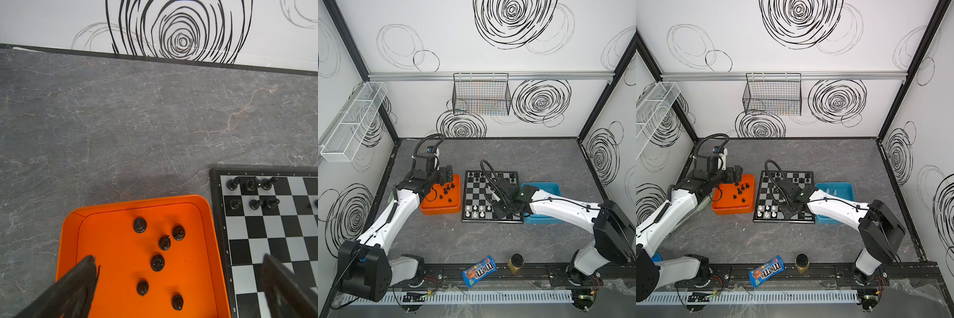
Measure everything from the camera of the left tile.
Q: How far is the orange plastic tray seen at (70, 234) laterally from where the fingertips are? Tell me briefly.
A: From here, 0.137 m to the left.
